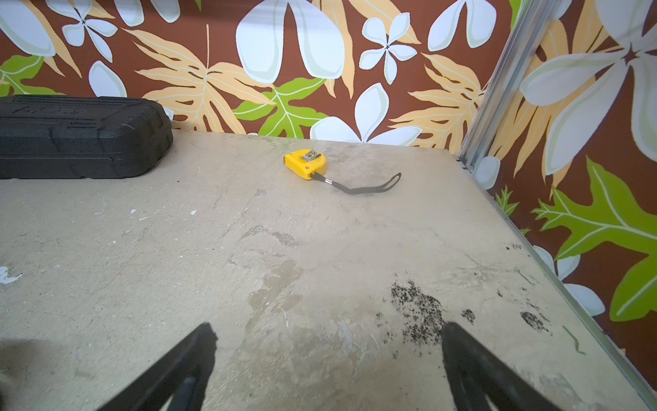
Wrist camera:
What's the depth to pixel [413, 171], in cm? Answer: approximately 39.9 centimetres
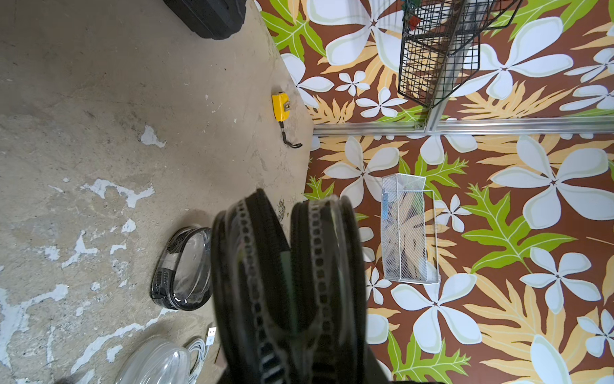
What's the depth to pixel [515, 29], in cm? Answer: approximately 44.1 centimetres
